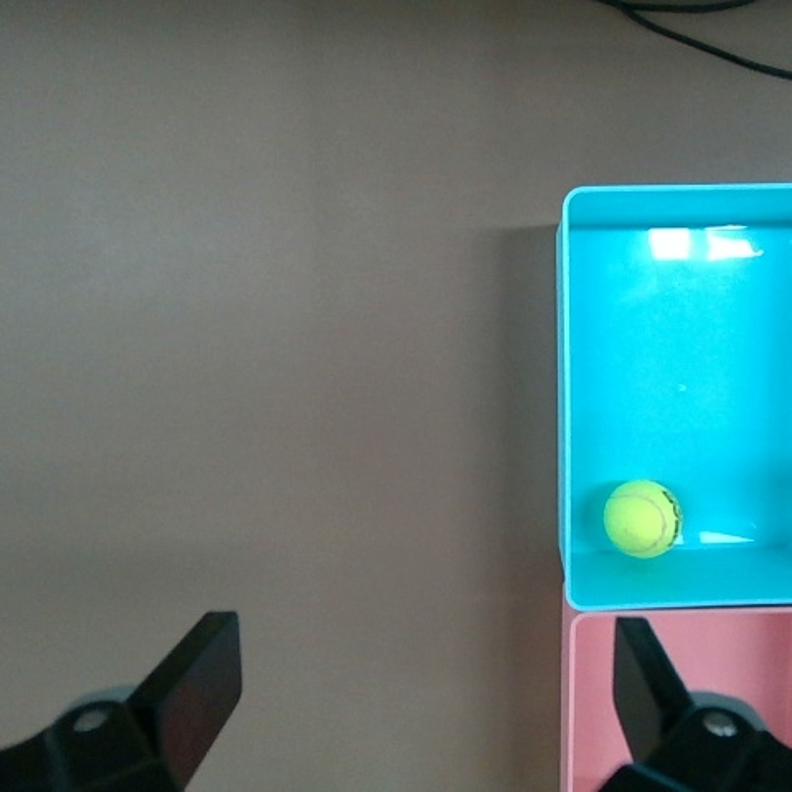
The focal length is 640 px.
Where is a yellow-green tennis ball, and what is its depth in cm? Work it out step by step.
Location: (644, 518)
Edges: (604, 518), (680, 518)
Size in the image = 680 − 604 = 76 px
True size ≈ 6.3 cm
Depth = focal length × true size ÷ size in the image = 640 × 6.3 ÷ 76 = 53.1 cm
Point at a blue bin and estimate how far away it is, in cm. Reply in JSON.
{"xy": [721, 306], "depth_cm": 57.3}
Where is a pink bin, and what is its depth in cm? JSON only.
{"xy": [791, 660], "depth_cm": 60.5}
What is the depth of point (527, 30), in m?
0.55
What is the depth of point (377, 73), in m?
0.55
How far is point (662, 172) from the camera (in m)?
0.56
